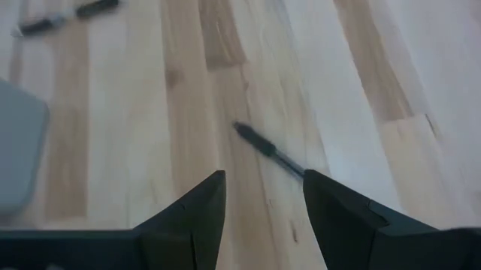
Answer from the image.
The lateral offset of the black rubber grip located at (248, 133) from the gripper fingertips is 4 millimetres to the left.
For the fingertips to be even with the black rubber grip located at (248, 133), the arm must advance 102 millimetres.
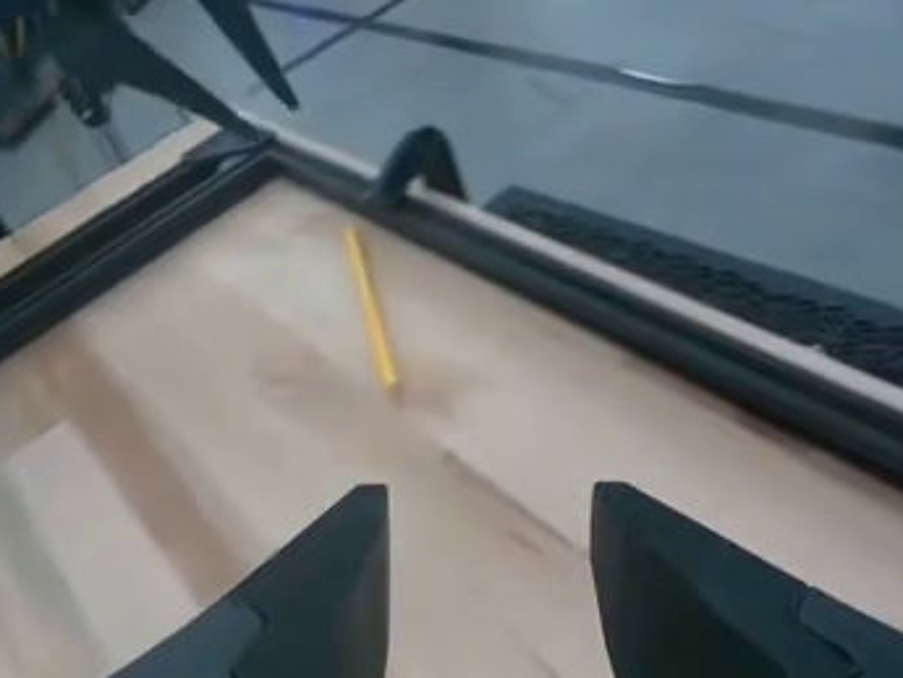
The lateral offset of the yellow pencil located at (357, 244) from the gripper fingertips is 44 millimetres to the left.
For the fingertips to be even with the yellow pencil located at (357, 244), the arm must advance 442 millimetres.
